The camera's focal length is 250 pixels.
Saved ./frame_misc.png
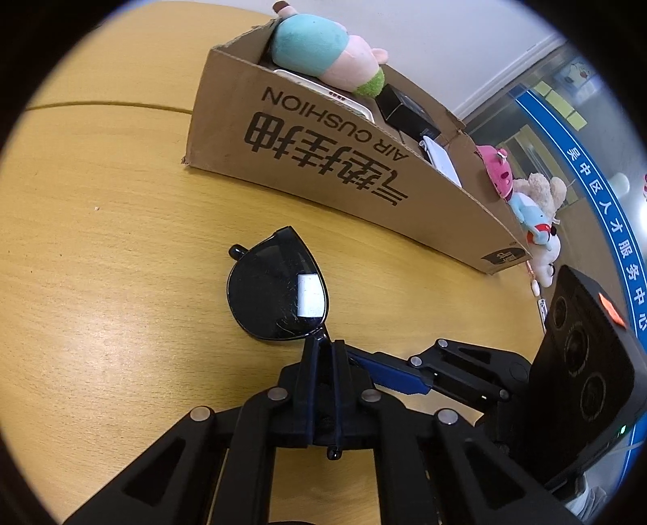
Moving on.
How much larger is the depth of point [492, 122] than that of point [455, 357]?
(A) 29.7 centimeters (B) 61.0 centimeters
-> B
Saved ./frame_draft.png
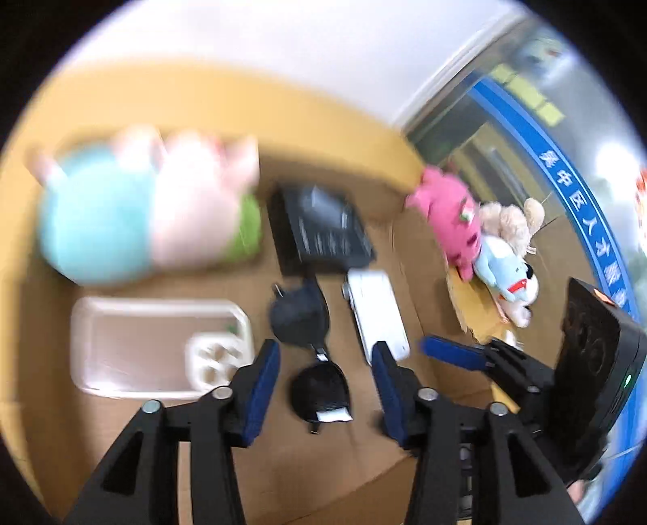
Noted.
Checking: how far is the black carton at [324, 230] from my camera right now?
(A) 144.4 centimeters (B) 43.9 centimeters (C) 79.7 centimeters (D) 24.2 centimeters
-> D
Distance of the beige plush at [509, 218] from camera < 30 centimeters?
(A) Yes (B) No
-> B
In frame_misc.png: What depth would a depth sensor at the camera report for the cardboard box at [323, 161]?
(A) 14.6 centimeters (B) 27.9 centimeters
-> A
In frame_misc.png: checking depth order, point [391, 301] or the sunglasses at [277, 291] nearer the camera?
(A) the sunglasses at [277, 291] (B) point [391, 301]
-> A
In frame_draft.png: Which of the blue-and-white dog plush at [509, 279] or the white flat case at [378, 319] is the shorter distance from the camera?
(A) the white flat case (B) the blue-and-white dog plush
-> A
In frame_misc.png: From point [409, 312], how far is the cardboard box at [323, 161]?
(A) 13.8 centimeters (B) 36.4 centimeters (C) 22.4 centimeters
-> A
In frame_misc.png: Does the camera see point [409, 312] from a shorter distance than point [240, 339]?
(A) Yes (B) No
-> B
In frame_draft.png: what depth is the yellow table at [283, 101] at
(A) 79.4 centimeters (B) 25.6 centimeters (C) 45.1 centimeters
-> C
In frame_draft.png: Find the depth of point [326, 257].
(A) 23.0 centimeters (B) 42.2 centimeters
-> A
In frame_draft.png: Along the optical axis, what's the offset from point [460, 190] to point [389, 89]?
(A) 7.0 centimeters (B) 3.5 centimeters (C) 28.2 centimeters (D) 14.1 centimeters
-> D
